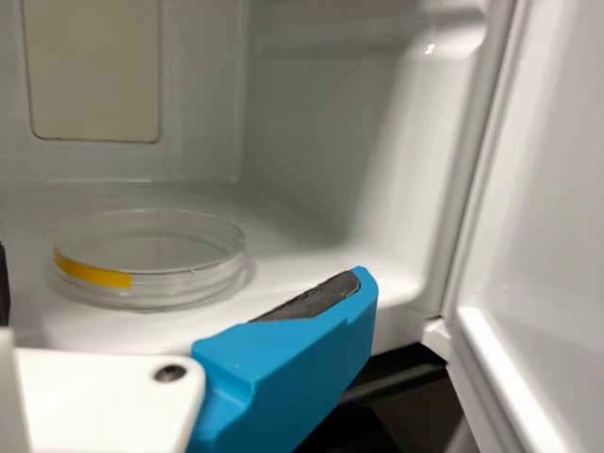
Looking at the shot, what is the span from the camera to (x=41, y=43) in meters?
0.32

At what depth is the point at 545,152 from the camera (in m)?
0.18

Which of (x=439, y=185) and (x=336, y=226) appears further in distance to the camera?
(x=336, y=226)

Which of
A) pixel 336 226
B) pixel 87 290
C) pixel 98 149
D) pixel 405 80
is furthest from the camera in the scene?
pixel 98 149

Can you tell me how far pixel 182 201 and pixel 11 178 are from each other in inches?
5.27

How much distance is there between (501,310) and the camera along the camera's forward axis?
20.2 centimetres

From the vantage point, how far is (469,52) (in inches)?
7.88

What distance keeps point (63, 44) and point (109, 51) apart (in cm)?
3.2

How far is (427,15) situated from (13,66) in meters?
0.29

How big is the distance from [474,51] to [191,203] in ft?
0.77

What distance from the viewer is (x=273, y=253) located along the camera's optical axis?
265 mm

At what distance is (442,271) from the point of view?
22.9cm

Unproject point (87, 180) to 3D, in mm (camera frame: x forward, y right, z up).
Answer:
(366, -183, 39)

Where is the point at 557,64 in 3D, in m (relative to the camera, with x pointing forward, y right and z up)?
(0.174, 0.104, 0.066)

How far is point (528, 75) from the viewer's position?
0.610 ft

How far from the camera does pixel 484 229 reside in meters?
0.21

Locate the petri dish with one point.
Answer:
(152, 262)

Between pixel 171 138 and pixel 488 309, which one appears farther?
pixel 171 138
